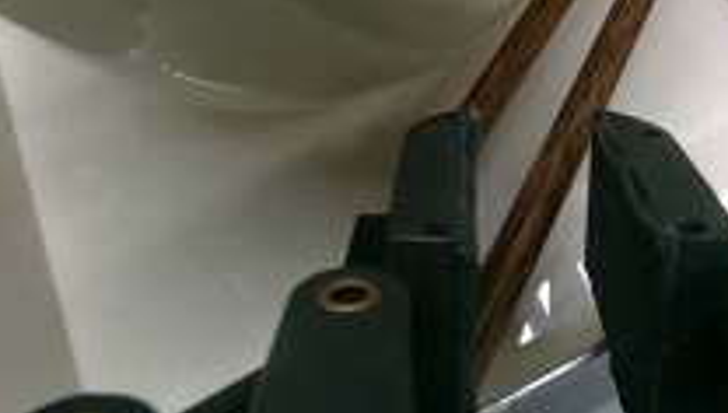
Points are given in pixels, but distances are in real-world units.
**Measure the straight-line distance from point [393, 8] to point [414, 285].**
Approx. 3.3 cm.

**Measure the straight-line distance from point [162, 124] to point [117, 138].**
Approx. 0.8 cm.

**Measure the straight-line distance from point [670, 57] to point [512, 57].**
Approx. 3.0 cm.

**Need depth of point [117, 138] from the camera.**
Approx. 14.3 cm.

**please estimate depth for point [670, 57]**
Approx. 13.5 cm.

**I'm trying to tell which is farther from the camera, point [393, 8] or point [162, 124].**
Point [162, 124].

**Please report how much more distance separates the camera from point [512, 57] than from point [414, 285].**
Approx. 6.1 cm.

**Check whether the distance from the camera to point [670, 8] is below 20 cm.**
Yes.

